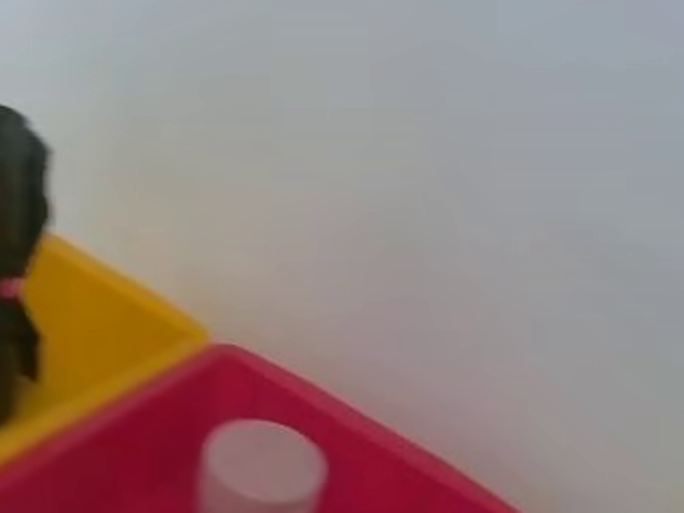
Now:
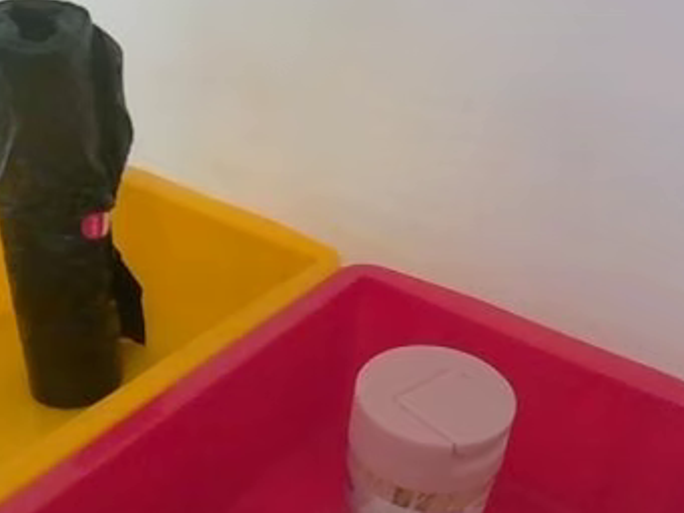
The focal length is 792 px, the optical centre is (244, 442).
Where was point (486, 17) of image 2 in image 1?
[341, 165]
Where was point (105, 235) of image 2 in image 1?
[15, 296]
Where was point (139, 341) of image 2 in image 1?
[34, 380]
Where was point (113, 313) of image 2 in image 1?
[13, 356]
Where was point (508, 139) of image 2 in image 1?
[350, 259]
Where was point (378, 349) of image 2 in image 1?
[229, 416]
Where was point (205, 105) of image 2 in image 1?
[111, 181]
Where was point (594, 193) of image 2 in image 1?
[409, 311]
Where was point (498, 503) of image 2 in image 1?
out of view
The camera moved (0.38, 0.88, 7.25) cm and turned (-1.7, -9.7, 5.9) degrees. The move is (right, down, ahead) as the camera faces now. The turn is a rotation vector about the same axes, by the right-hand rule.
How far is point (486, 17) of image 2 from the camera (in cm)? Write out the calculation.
Same point in image 1: (341, 165)
Lens distortion: too large to triangulate
Depth by eye ≈ 30.9 cm
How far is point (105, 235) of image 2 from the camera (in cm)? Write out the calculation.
Same point in image 1: (15, 296)
Lens distortion: small
With the camera's turn undone = (15, 296) rotated by (1.7, 9.7, -5.9) degrees = (139, 294)
Parallax in y = 294 - 235 = 59 px
Pixels from centre = 294 - 442 = -148 px
Depth = (focal length · move down - pixels from centre · move ahead) / parallax = (792 · 0.88 - (-148) · 7.25) / 59 = (696.96 - (-1073)) / 59 = 1769.96 / 59 = 30.0 cm
